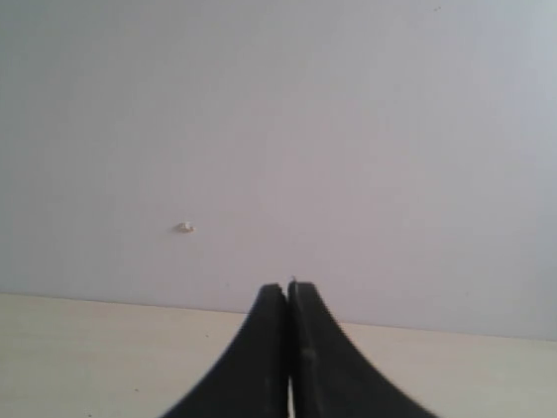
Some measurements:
Point to a grey wall, then give the depth in mm. It may not be in the frame, in which case answer 'skip'. Answer: x=362, y=122, 717 mm
What distance is the spot at x=517, y=370 from the camera at? Measure in mm. A rough figure will do. Answer: 819 mm
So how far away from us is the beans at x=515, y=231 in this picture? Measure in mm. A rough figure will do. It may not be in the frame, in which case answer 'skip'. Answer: skip
